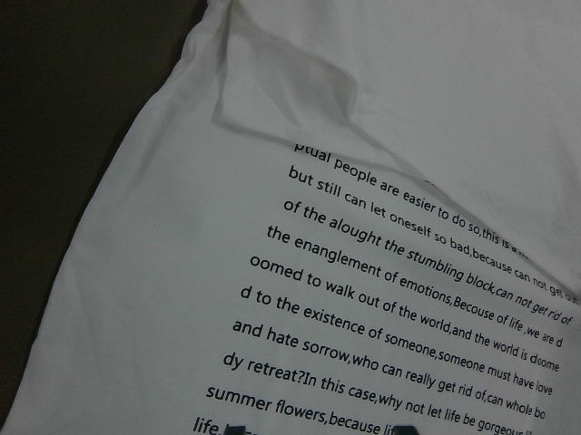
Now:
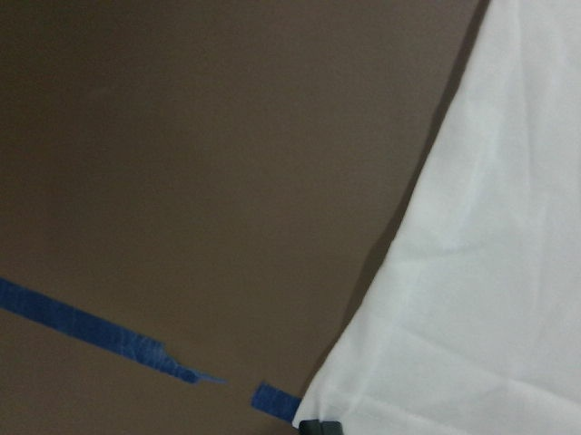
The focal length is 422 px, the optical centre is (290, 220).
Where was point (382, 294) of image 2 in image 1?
out of view
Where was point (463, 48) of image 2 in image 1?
[42, 307]
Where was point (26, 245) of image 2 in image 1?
out of view
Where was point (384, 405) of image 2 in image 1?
out of view
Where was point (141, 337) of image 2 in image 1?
out of view
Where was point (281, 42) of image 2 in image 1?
out of view
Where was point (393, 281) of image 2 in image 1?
out of view
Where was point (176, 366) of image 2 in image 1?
out of view
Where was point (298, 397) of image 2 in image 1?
out of view
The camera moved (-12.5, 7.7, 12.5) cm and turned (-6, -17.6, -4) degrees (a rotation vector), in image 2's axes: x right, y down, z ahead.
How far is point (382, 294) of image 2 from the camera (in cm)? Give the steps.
Match in image 1: out of view, so can't triangulate
Depth ≈ 15.4 cm
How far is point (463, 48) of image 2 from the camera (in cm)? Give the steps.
Match in image 1: (42, 307)
Lens distortion: small
With the camera's turn undone = (42, 307) rotated by (6, 17.6, 4) degrees = (193, 243)
Parallax in x = 193 - 463 = -270 px
Pixels from centre = 193 - 290 = -97 px
Depth = (focal length × move right - pixels from centre × move ahead) / parallax = (422 × (-12.5) - (-97) × 12.5) / (-270) = (-5275 - (-1212.5)) / (-270) = -4062.5 / (-270) = 15.0 cm
